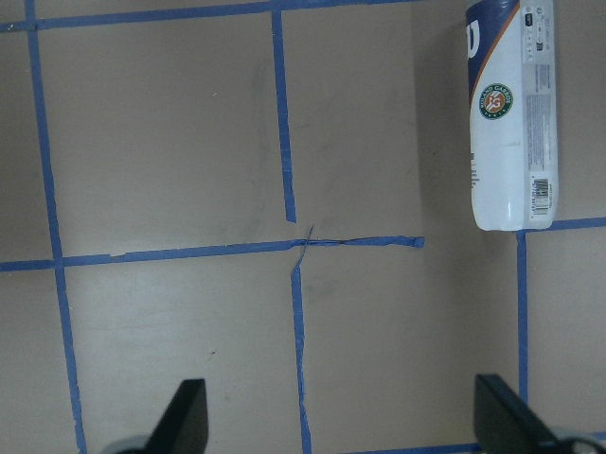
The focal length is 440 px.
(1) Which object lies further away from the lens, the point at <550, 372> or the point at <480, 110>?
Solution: The point at <550, 372>
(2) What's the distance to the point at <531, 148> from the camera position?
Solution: About 0.382 meters
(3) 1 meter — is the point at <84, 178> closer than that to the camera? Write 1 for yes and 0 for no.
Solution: 1
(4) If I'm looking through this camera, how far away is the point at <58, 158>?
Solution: About 0.446 meters
